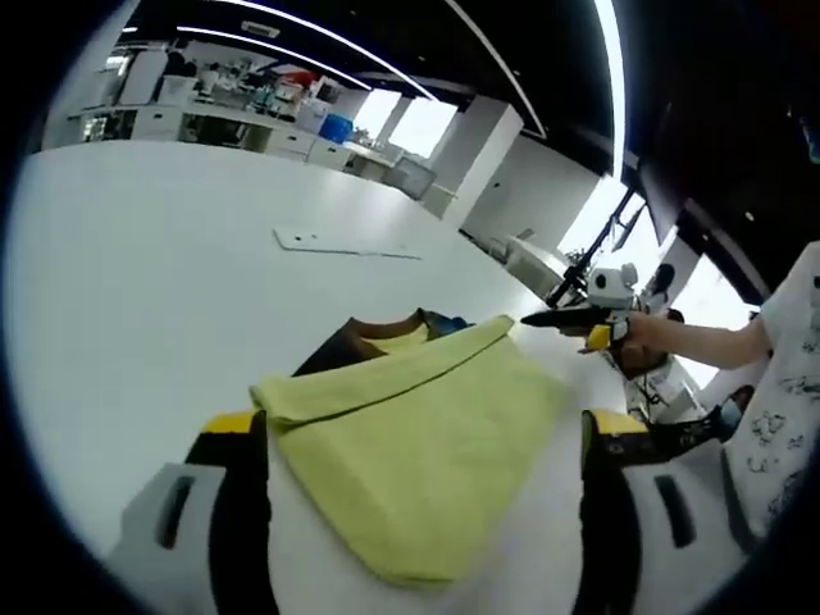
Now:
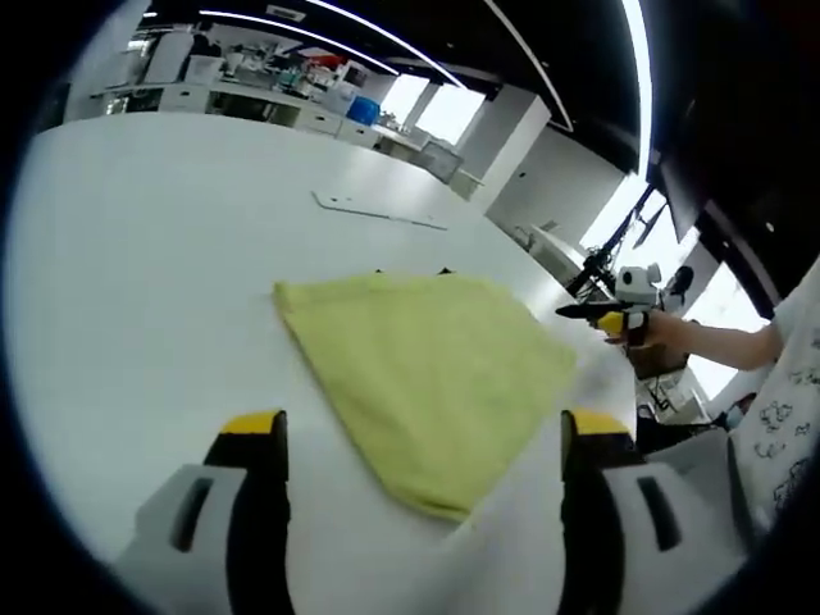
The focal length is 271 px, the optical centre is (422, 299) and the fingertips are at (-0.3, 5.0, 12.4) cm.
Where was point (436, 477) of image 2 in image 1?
[416, 553]
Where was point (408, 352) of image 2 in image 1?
[381, 424]
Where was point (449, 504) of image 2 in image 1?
[431, 577]
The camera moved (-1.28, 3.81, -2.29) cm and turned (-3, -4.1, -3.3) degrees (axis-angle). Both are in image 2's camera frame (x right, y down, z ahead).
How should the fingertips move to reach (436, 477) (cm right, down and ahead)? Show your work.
Same point in image 1: (416, 553)
Lens distortion: too large to triangulate
Depth by eye ≈ 14.4 cm
Right of the camera ≈ 0.9 cm
Down from the camera ≈ 11.3 cm
From the fingertips = (right, down, depth) - fingertips = (0.9, 11.3, 14.4) - (-0.3, 5.0, 12.4) = (1.2, 6.3, 2.0) cm
Would closing now pinch that exact spot? no
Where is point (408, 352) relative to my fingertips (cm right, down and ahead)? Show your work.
Same point in image 1: (381, 424)
Lens distortion: too large to triangulate
Depth by eye ≈ 22.0 cm
Right of the camera = (x - centre x) · depth / focal length = (408 - 422) · 22.0 / 271 = -1.1 cm
Down from the camera = (y - centre y) · depth / focal length = (352 - 299) · 22.0 / 271 = 4.3 cm
From the fingertips = (right, down, depth) - fingertips = (-1.1, 4.3, 22.0) - (-0.3, 5.0, 12.4) = (-0.8, -0.7, 9.6) cm
Would closing now pinch that exact spot? no
